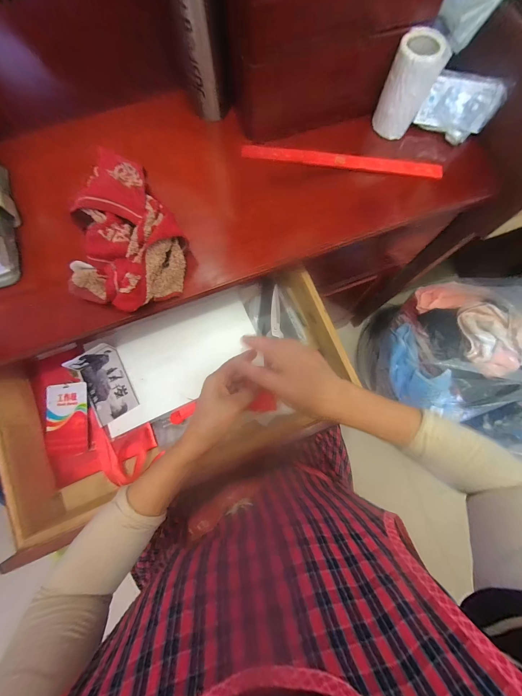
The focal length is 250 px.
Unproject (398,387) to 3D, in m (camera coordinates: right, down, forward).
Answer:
(0.406, 0.117, 0.736)

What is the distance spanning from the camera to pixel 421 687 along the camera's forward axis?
0.454ft

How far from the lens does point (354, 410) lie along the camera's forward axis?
0.293m

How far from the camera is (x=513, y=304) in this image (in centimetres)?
65.7

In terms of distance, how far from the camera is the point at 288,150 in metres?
0.407

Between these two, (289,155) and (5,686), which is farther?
(289,155)

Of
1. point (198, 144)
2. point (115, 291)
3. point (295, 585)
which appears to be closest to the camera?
point (295, 585)

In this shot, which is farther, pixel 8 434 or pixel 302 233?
pixel 302 233

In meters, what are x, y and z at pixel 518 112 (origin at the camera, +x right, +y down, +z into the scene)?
(0.386, -0.352, 0.374)

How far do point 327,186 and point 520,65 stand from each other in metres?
0.343

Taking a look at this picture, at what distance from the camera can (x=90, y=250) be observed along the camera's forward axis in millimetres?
333

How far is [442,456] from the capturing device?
0.280 m

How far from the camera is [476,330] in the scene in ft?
2.086

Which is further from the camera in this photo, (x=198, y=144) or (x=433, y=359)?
(x=433, y=359)

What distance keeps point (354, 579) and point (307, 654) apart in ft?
0.180

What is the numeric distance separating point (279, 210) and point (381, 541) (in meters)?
0.723

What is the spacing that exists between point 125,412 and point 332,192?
691mm

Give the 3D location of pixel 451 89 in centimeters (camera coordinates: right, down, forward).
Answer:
(29.1, -39.4, 38.2)

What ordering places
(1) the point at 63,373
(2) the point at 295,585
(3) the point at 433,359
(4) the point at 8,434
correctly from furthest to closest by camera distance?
1. (3) the point at 433,359
2. (1) the point at 63,373
3. (4) the point at 8,434
4. (2) the point at 295,585

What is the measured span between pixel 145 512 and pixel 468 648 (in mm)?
287

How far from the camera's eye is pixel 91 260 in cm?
34.4

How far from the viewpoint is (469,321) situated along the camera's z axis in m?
0.648

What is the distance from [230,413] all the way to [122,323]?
8.09 inches
